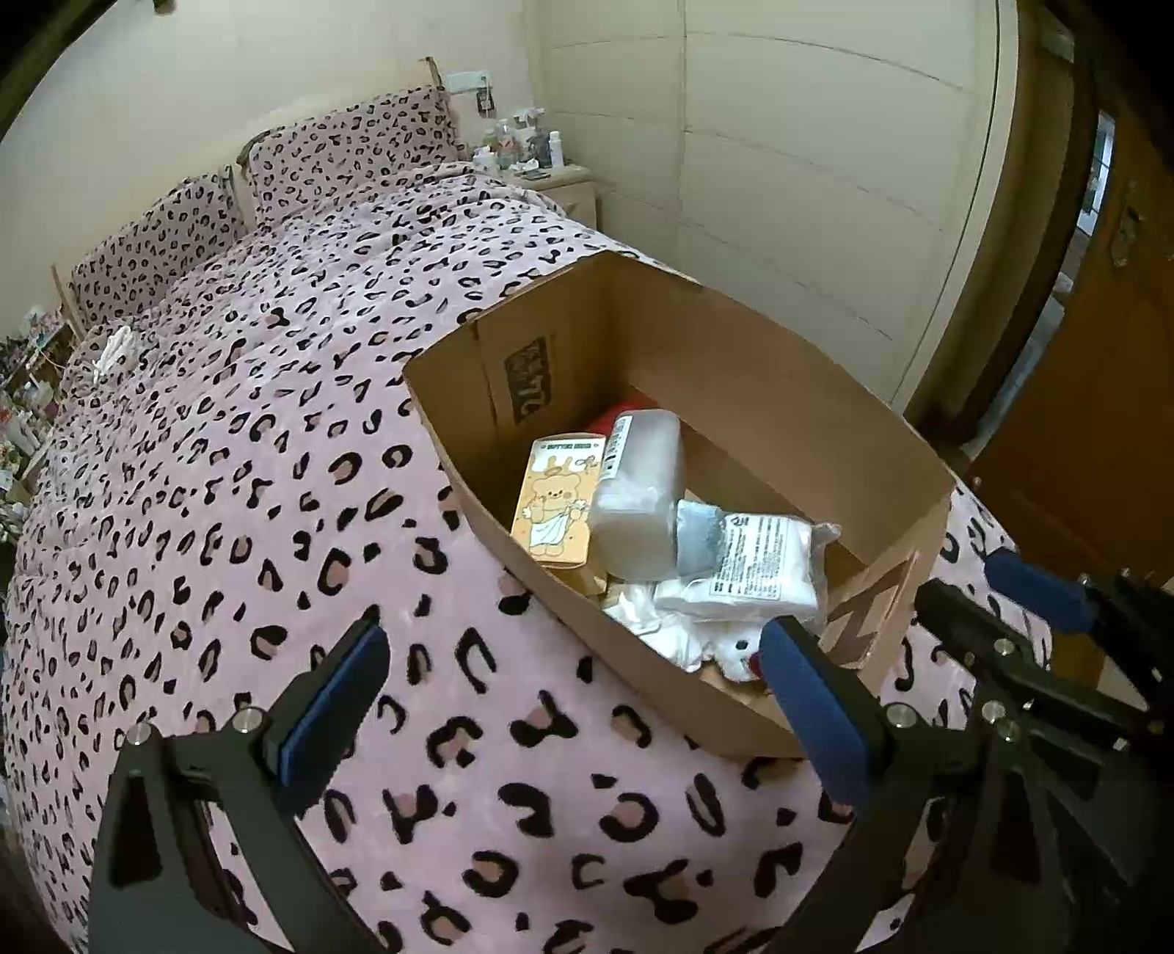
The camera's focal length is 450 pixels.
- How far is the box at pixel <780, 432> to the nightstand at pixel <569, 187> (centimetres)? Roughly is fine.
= 154
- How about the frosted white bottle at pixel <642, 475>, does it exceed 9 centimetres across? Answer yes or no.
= No
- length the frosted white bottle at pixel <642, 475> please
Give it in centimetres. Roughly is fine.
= 10
